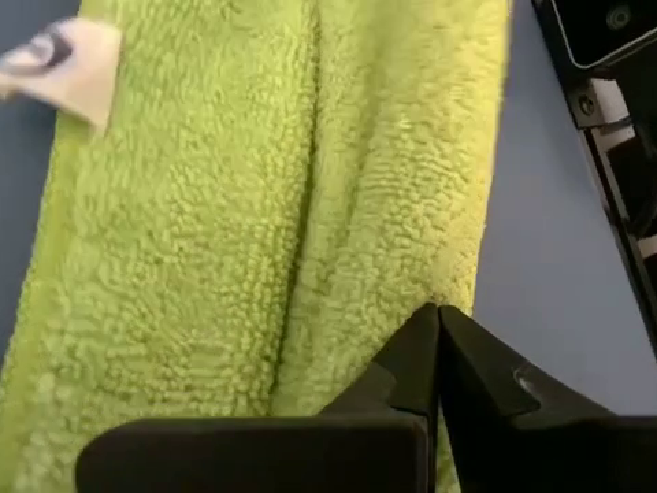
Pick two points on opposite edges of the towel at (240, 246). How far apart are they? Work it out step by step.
Actual span ≈ 9.4 cm
Endpoints: (39, 220), (472, 276)
Span in pixels = √((472 − 39)² + (276 − 220)²) = 437 px
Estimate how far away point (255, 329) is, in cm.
10.4
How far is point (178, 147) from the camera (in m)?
0.103
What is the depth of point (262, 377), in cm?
10.4
